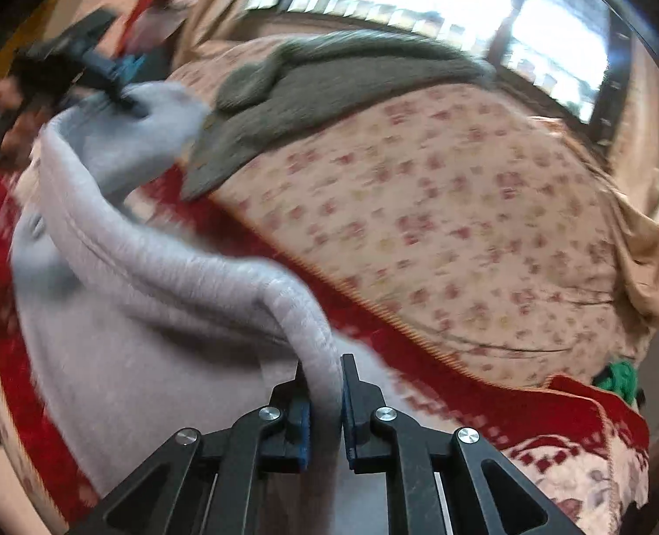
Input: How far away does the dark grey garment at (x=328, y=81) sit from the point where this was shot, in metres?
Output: around 0.469 m
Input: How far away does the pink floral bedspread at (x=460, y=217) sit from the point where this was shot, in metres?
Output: around 0.441 m
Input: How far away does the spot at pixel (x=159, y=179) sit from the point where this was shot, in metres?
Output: around 0.518 m
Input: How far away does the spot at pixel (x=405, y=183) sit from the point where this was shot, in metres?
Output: around 0.459 m
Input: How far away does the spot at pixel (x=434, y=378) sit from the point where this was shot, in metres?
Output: around 0.380 m
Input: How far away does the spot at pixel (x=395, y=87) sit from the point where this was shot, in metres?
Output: around 0.441 m
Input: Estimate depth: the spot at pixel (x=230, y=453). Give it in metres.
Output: around 0.055 m
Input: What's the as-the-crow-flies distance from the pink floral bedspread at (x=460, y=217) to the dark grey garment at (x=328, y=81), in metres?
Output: around 0.381 m
